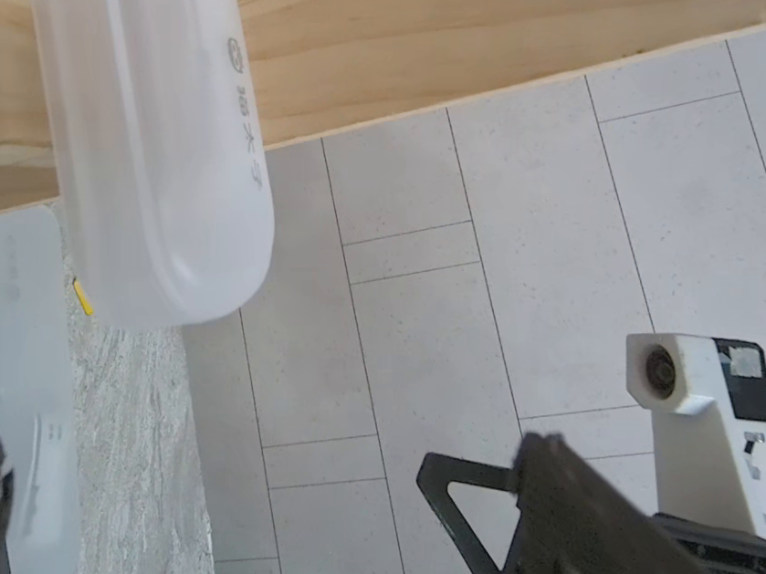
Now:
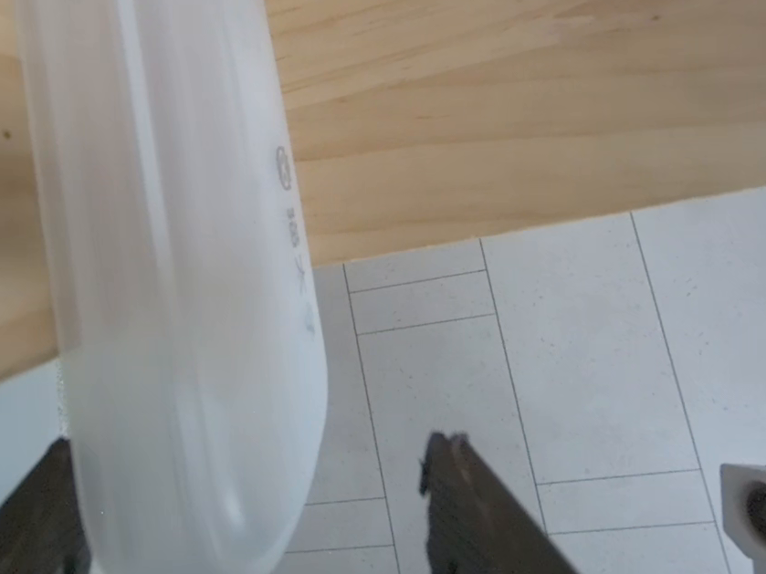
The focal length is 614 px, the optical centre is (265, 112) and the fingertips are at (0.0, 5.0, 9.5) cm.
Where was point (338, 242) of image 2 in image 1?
[286, 123]
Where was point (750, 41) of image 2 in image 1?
out of view
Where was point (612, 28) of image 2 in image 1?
out of view
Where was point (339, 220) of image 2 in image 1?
[287, 106]
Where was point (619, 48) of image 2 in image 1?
out of view
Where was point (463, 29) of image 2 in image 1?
out of view
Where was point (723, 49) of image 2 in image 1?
out of view
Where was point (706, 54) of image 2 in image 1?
out of view
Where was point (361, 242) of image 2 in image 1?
[304, 122]
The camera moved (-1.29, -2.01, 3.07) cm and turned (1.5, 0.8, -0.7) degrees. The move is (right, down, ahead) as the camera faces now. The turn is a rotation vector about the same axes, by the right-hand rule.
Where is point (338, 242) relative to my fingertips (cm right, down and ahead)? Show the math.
Match in image 1: (286, 123)
Lens distortion: small, but non-square pixels can throw off triangulation
Depth by eye ≈ 13.9 cm
Right of the camera ≈ 1.6 cm
Down from the camera ≈ 2.7 cm
Offset = (right, down, depth) − fingertips = (1.6, 2.7, 13.9) − (0.0, 5.0, 9.5) = (1.6, -2.3, 4.4) cm
Would closing now pinch that exact spot? no
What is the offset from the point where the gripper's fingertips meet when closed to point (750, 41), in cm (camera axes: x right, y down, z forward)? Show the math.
Match in image 1: out of view, so can't triangulate
Depth by eye ≈ 11.8 cm
Right of the camera = (x − centre x) × depth ÷ focal length = (750 − 265) × 11.8 ÷ 614 = 9.3 cm
Down from the camera = (y − centre y) × depth ÷ focal length = (41 − 112) × 11.8 ÷ 614 = -1.4 cm
Offset = (right, down, depth) − fingertips = (9.3, -1.4, 11.8) − (0.0, 5.0, 9.5) = (9.3, -6.4, 2.3) cm
Would closing now pinch that exact spot? no
